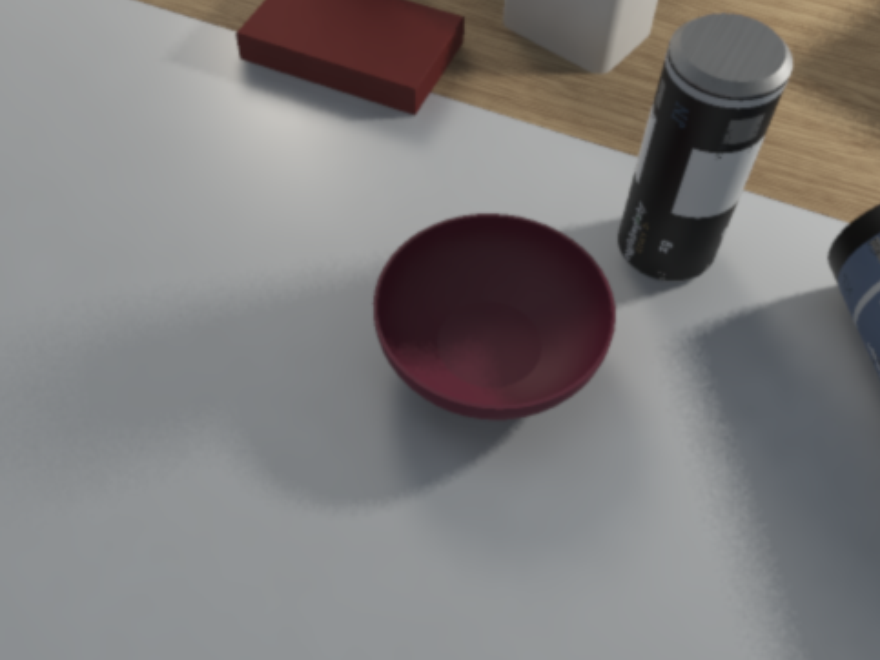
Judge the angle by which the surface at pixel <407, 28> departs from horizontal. 0°.
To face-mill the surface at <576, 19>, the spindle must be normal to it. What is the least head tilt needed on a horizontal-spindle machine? 0°.
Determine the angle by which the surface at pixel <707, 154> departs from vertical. 0°.
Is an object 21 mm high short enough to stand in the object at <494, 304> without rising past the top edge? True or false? True.
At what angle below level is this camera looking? 55°.
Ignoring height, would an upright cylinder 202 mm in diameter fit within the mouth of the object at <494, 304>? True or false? False.
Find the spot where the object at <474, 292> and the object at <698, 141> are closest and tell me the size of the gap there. 34 mm.
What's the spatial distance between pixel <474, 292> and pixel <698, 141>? 136 mm.
